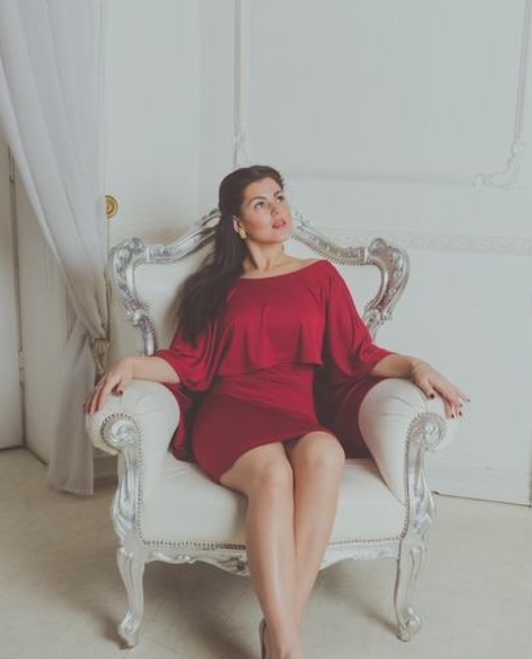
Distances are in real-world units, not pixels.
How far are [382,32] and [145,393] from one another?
1578 millimetres

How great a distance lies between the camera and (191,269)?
2.77m

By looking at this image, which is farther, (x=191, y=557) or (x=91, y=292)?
(x=91, y=292)

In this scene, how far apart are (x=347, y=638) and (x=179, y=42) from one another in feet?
6.91

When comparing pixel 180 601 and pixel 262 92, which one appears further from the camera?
pixel 262 92

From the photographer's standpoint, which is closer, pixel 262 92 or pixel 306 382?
pixel 306 382

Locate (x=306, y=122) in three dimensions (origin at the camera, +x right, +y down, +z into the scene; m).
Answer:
(0.14, -0.71, 3.37)

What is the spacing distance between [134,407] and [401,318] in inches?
51.6

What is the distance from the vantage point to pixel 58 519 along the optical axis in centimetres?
310

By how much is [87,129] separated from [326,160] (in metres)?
0.84

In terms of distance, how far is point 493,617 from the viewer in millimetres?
2535

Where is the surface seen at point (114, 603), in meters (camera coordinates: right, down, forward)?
(-0.40, 0.73, 2.57)

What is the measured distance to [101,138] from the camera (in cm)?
305

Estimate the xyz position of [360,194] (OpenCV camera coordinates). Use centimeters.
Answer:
(33, -46, 334)

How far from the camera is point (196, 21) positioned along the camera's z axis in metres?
3.47

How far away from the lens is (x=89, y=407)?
7.59 feet

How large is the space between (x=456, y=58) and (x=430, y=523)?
1.60 metres

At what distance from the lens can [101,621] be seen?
2484 millimetres

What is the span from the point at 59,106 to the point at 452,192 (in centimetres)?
129

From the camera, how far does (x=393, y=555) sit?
2361 millimetres

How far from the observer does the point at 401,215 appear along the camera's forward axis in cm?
330
